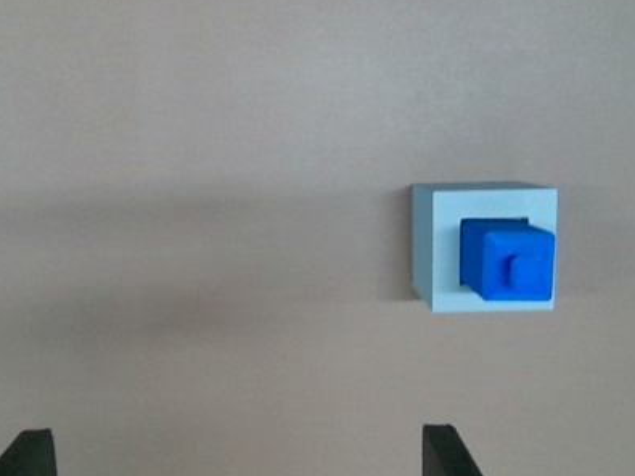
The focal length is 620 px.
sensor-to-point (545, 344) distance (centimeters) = 56.3
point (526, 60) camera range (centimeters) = 52.0
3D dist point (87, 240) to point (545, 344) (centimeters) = 41.3
